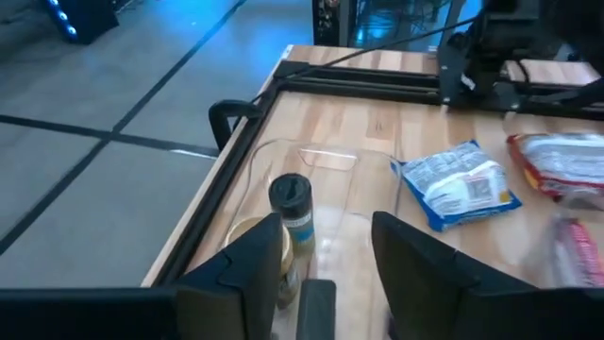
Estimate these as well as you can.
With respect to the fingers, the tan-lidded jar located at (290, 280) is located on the left.
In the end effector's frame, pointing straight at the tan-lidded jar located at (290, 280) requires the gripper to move down.
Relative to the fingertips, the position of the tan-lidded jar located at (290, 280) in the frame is lower.
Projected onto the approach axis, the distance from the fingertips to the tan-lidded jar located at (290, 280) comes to 142 millimetres.
